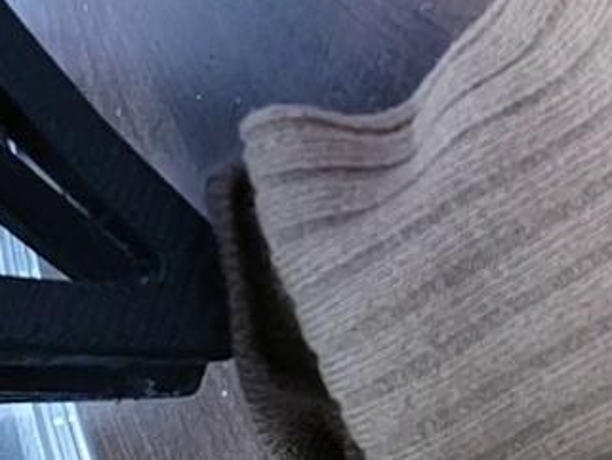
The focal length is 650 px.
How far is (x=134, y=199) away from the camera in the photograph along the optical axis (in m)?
0.090

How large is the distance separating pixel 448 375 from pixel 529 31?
39 mm

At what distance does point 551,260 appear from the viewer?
6.3 cm

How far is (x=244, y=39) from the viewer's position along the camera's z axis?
0.422 ft

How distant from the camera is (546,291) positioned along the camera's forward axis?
6.3cm

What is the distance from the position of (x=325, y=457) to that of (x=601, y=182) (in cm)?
5.7

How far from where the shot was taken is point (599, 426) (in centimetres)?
6.1

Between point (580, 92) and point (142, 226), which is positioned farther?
point (142, 226)

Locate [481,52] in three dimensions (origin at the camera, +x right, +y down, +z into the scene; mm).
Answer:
(20, -20, 71)

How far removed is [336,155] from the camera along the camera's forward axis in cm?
7.4

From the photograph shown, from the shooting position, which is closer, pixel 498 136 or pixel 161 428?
pixel 498 136

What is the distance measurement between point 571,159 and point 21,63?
7.3cm

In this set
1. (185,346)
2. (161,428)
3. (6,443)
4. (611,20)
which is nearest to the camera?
(611,20)

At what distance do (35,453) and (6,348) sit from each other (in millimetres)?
284

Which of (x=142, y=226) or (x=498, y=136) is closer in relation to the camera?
(x=498, y=136)

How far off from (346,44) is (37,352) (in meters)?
0.066

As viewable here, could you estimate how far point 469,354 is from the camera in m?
0.067

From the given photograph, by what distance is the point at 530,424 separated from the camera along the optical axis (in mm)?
65

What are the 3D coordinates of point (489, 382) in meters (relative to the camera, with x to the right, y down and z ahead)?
(0.019, 0.017, 0.066)

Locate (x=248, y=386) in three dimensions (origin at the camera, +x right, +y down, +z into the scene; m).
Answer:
(-0.009, 0.024, 0.099)

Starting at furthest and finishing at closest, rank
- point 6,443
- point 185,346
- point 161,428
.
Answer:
point 6,443
point 161,428
point 185,346

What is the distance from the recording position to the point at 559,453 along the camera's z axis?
6.3 cm

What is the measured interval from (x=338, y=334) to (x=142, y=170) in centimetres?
3.9
